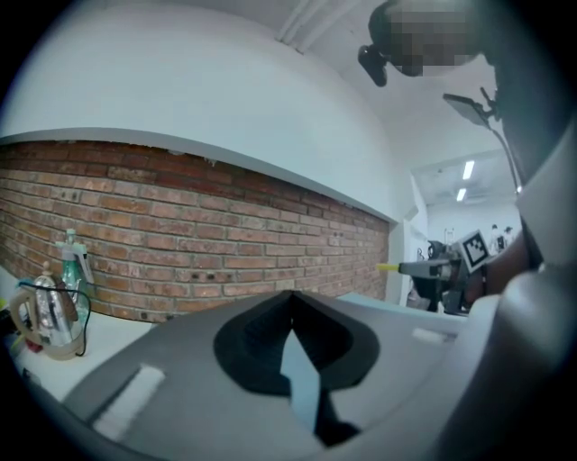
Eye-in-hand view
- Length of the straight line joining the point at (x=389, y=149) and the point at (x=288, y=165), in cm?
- ~196.5 cm
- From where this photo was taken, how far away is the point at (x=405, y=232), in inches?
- Roughly 54.3 in from the viewpoint.
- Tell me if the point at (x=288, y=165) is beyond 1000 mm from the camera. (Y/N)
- N
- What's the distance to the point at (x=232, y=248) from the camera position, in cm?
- It's 52.3 cm away.
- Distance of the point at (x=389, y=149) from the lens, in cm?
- It's 154.1 cm away.
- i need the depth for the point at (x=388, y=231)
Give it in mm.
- It's about 1500 mm away.
